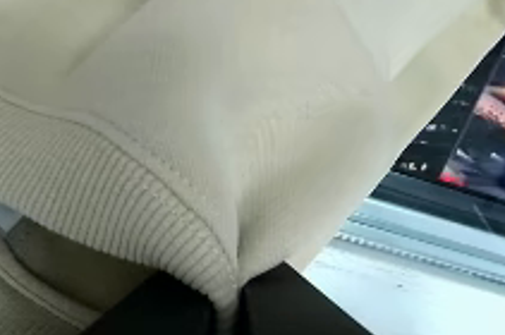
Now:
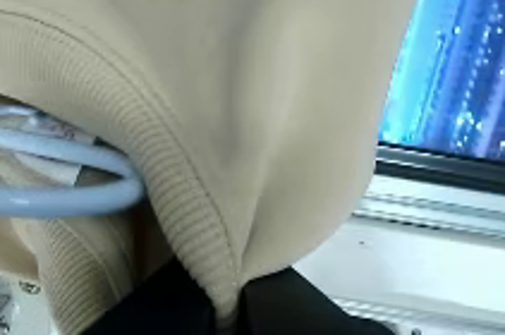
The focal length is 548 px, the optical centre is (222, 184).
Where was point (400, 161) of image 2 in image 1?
[461, 206]
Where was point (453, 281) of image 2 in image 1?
[485, 332]
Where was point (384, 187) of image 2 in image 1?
[435, 231]
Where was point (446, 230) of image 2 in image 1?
[490, 282]
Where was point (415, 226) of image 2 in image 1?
[459, 273]
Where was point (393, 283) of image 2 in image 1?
[421, 328]
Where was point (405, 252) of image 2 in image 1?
[442, 298]
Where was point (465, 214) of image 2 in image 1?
out of view
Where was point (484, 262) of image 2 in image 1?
out of view
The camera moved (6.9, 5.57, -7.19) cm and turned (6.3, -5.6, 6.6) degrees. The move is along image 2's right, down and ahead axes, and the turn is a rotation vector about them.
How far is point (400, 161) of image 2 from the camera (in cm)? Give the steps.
Match in image 1: (461, 206)
Lens distortion: small
Corrected for the turn = (461, 206) rotated by (-6.3, 5.6, -6.6) degrees = (535, 237)
Disparity in x = 535 − 400 = 135 px
Pixels from centre = 535 − 222 = 313 px
Depth = (focal length × move right − pixels from centre × move ahead) ÷ disparity = (548 × 6.9 − 313 × (-7.19)) ÷ 135 = (3781.2 − (-2250.47)) ÷ 135 = 6031.67 ÷ 135 = 44.7 cm
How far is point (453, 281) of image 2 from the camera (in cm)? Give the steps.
Match in image 1: (485, 332)
Lens distortion: small
Corrected for the turn = (485, 332) rotated by (-6.3, 5.6, -6.6) degrees = (586, 371)
Disparity in x = 586 − 453 = 133 px
Pixels from centre = 586 − 222 = 364 px
Depth = (focal length × move right − pixels from centre × move ahead) ÷ disparity = (548 × 6.9 − 364 × (-7.19)) ÷ 133 = (3781.2 − (-2617.16)) ÷ 133 = 6398.36 ÷ 133 = 48.1 cm
